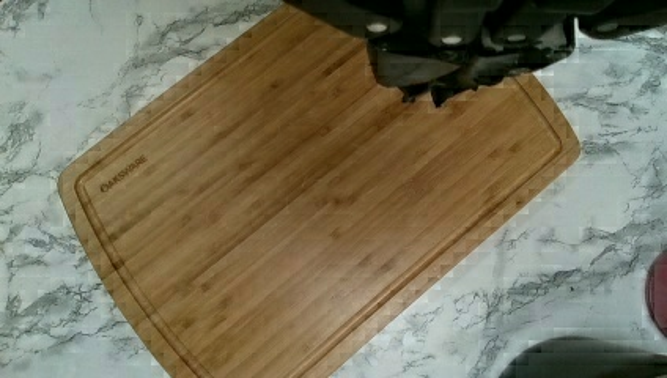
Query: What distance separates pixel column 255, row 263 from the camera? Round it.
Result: 43cm
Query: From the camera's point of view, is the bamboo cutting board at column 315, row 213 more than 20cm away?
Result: Yes
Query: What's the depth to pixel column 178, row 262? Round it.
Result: 43cm
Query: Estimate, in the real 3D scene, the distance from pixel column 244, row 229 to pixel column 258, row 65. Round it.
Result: 16cm
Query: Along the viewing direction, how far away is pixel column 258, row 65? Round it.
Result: 47cm
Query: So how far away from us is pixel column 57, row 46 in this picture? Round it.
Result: 49cm
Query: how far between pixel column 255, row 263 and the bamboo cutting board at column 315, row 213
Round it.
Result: 7cm
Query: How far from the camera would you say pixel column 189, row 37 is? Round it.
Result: 49cm
